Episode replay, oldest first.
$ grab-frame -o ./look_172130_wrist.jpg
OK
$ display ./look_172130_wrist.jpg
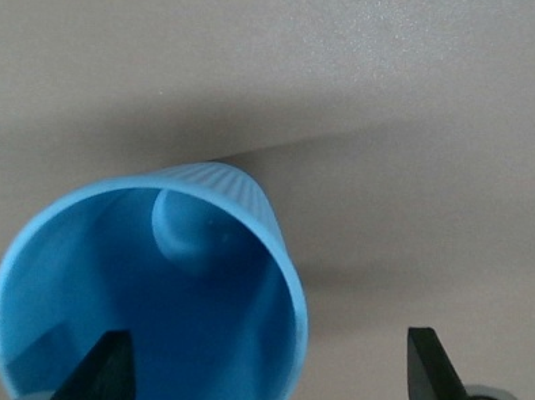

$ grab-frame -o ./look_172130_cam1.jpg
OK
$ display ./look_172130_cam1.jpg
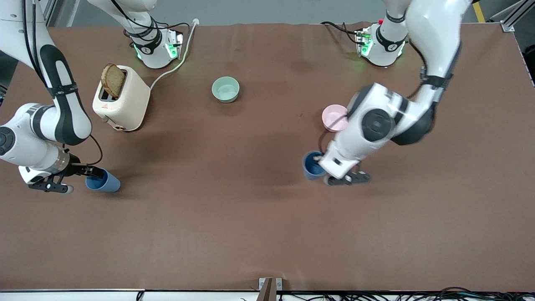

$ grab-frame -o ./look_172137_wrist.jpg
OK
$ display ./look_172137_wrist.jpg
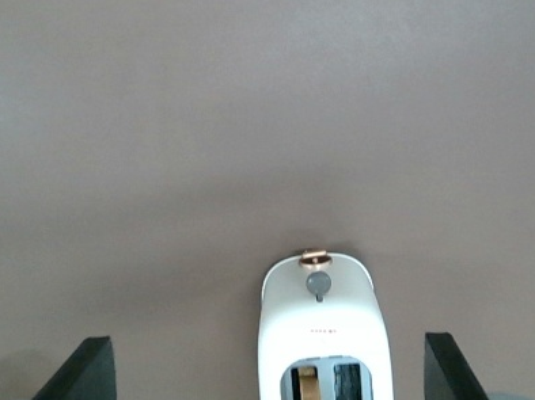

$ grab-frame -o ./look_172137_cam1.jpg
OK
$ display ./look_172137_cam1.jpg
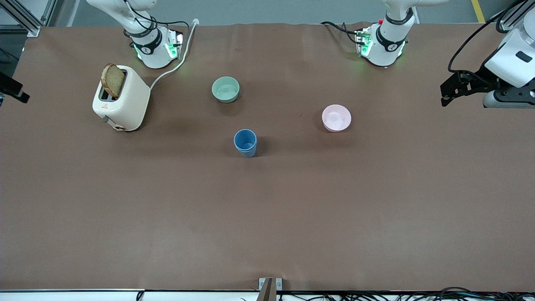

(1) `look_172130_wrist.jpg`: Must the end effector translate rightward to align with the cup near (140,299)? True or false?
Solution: False.
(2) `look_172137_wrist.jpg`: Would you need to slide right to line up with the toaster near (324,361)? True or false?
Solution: True.
